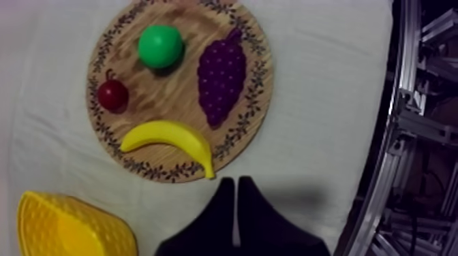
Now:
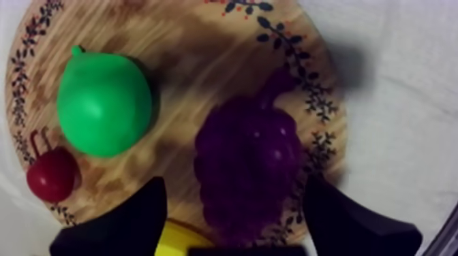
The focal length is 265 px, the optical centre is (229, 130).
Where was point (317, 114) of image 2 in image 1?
[256, 52]
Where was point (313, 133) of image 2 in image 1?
[255, 61]
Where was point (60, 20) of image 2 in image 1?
[141, 16]
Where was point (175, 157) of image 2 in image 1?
[187, 82]
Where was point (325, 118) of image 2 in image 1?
[260, 54]
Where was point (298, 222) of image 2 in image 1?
[252, 115]
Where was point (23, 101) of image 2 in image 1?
[104, 57]
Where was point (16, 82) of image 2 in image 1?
[103, 46]
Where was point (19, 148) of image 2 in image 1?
[90, 86]
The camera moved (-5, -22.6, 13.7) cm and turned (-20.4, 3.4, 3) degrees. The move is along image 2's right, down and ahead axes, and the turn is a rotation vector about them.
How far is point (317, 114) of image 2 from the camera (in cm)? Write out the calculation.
Match in image 1: (256, 52)
Lens distortion: small
With the camera's turn undone = (256, 52) rotated by (20.4, -3.4, -3) degrees = (236, -69)
Parallax in y = -69 − 114 = -183 px
Pixels from centre = -69 − 130 = -199 px
Depth = (focal length × move down − pixels from centre × move ahead) / parallax = (265 × (-22.6) − (-199) × 13.7) / (-183) = (-5989 − (-2726.3)) / (-183) = -3262.7 / (-183) = 17.8 cm
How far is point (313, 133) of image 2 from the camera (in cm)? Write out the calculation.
Match in image 1: (255, 61)
Lens distortion: small
With the camera's turn undone = (255, 61) rotated by (20.4, -3.4, -3) degrees = (235, -56)
Parallax in y = -56 − 133 = -189 px
Pixels from centre = -56 − 130 = -186 px
Depth = (focal length × move down − pixels from centre × move ahead) / parallax = (265 × (-22.6) − (-186) × 13.7) / (-189) = (-5989 − (-2548.2)) / (-189) = -3440.8 / (-189) = 18.2 cm
